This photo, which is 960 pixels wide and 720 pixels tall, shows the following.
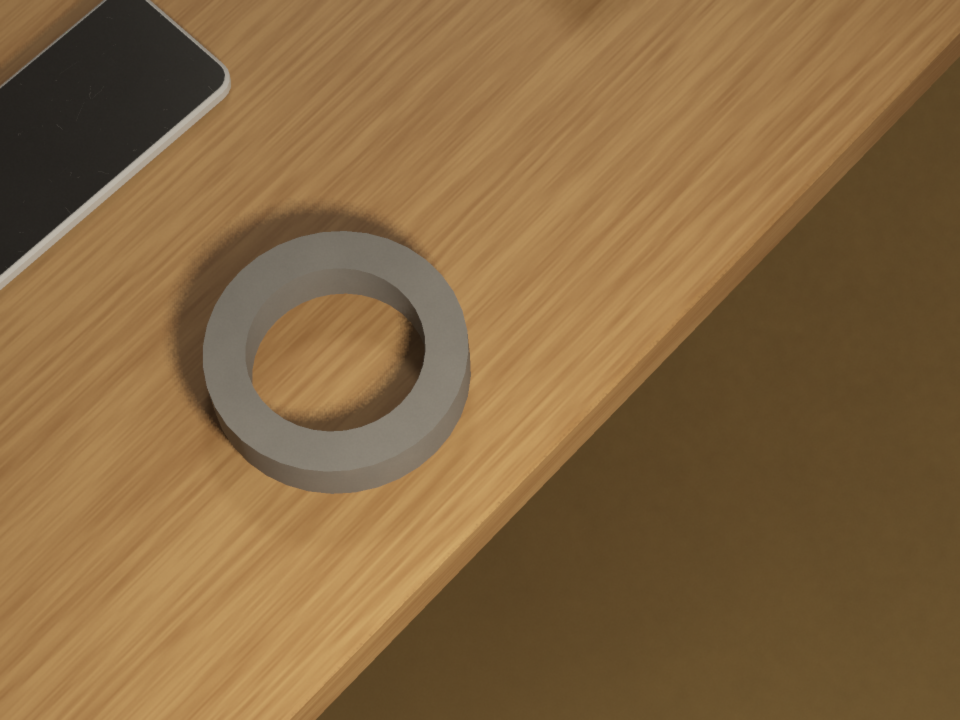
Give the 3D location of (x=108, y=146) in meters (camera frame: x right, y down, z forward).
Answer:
(-0.165, -0.095, 1.177)

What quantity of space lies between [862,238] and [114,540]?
115.4 centimetres

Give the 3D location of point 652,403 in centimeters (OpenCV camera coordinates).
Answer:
(13.6, 3.4, 209.3)

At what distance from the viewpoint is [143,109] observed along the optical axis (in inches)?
46.63

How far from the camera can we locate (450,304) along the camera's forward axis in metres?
1.119

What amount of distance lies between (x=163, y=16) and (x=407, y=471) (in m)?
0.251

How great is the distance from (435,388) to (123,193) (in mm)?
180

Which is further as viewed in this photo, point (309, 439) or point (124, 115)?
point (124, 115)

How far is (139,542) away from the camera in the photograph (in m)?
1.104

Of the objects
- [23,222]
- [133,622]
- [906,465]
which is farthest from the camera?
[906,465]

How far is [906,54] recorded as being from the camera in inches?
46.82

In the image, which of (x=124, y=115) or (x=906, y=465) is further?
(x=906, y=465)

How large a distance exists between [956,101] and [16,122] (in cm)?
118.5

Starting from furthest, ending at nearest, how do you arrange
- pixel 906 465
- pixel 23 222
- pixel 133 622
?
pixel 906 465 > pixel 23 222 > pixel 133 622

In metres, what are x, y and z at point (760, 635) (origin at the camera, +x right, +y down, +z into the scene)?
(0.213, 0.209, 2.007)

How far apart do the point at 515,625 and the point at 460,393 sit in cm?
93.2

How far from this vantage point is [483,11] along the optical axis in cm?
120.9

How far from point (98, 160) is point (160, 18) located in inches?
3.04

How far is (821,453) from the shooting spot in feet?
6.788

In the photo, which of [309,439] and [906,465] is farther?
[906,465]

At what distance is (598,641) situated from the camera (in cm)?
201.1

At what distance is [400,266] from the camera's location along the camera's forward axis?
3.698 feet

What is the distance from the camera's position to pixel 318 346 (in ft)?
3.739
